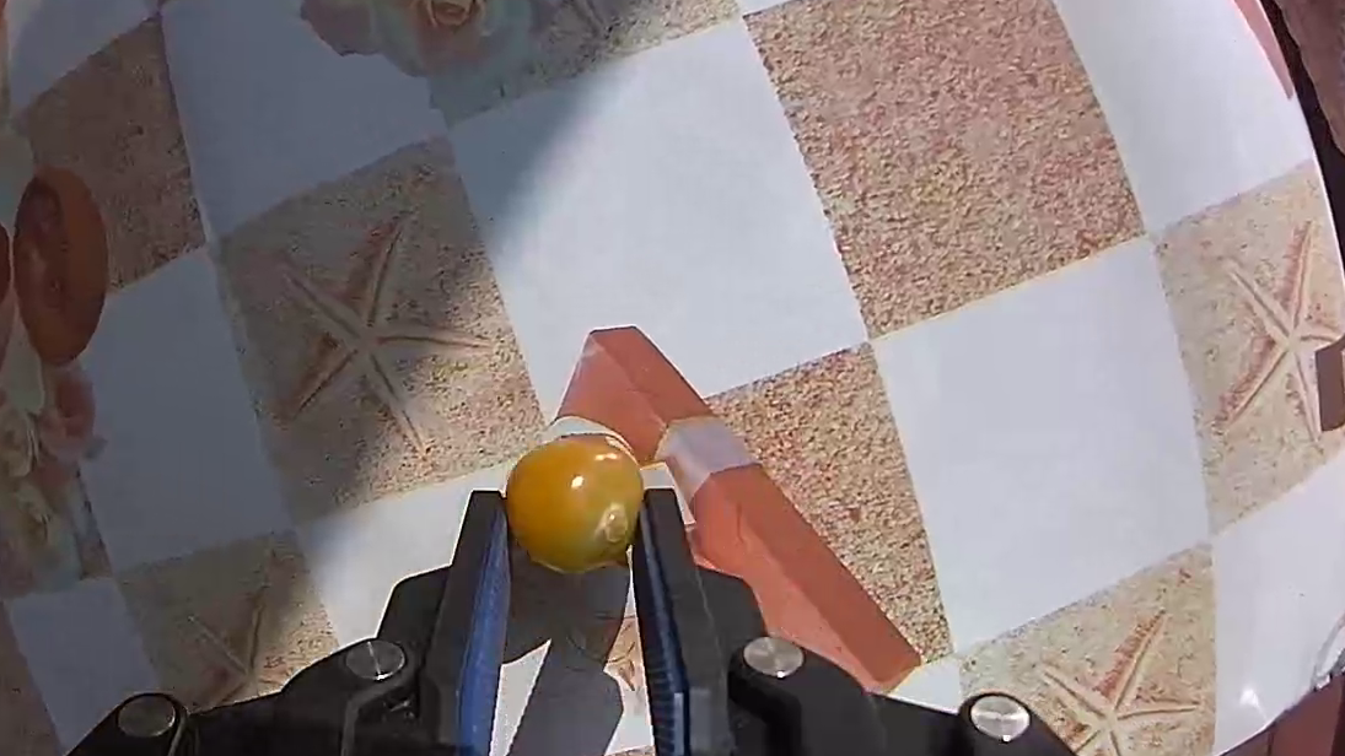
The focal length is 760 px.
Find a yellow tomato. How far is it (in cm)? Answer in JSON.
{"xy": [575, 505], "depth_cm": 10.5}
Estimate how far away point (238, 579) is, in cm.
15.7
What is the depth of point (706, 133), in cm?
13.6
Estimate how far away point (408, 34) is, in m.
0.148
